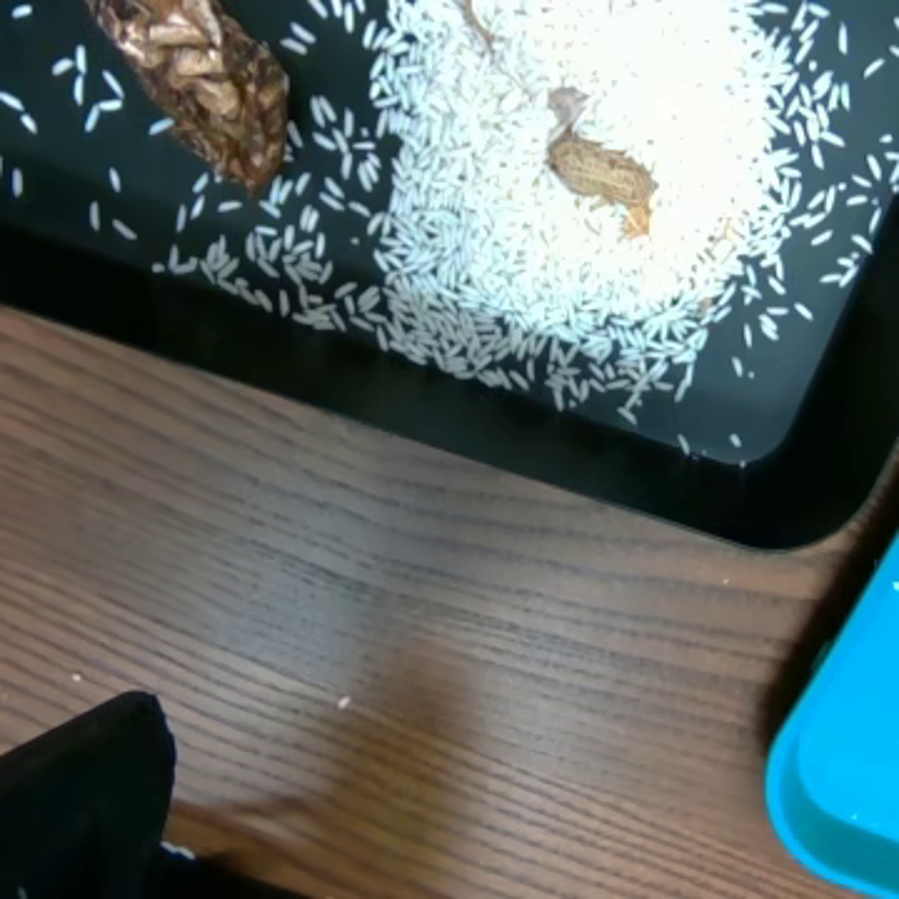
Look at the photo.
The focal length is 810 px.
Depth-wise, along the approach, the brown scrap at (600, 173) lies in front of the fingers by 0.15m.
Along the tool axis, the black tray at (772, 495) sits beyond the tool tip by 0.13m.
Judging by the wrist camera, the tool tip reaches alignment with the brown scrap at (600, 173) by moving up.
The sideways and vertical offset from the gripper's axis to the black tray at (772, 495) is 0.06m to the right and 0.04m down.
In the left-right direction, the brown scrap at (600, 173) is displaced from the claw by 0.01m to the right.
